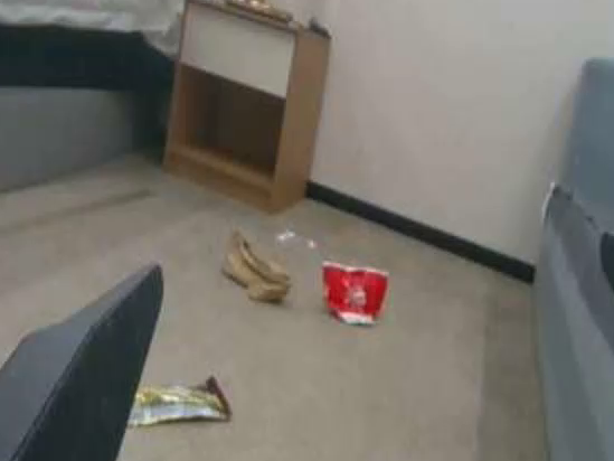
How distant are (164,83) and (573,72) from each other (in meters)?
1.371

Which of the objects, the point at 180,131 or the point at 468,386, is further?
the point at 180,131

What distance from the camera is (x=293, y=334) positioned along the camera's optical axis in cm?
108.2

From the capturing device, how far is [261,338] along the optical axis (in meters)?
1.032

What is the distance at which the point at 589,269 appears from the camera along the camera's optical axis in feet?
2.569

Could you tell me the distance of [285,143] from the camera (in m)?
1.708

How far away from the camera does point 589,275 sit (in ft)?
2.529

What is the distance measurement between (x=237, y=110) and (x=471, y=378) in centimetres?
120.3

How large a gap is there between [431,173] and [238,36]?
2.367 ft

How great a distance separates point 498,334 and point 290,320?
0.561m

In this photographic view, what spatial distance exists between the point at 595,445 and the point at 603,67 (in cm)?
122.0

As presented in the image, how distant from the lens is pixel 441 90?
1810 millimetres

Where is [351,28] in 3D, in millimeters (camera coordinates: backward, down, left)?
(-1887, -527, -157)

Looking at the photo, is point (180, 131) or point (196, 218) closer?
point (196, 218)

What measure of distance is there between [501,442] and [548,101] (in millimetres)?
1060

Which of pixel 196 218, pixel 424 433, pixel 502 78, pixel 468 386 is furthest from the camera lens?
pixel 502 78

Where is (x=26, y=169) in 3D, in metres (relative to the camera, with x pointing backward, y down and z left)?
(-1.357, -0.112, 0.672)

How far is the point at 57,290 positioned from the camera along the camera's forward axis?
0.989 m

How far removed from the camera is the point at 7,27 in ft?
4.020

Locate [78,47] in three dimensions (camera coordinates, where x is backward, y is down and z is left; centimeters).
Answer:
(-145.7, -35.9, 59.3)

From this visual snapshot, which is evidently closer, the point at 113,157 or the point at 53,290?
the point at 53,290

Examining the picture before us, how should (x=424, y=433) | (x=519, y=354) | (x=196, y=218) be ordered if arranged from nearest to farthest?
(x=424, y=433)
(x=519, y=354)
(x=196, y=218)

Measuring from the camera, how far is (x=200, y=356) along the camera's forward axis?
0.929m
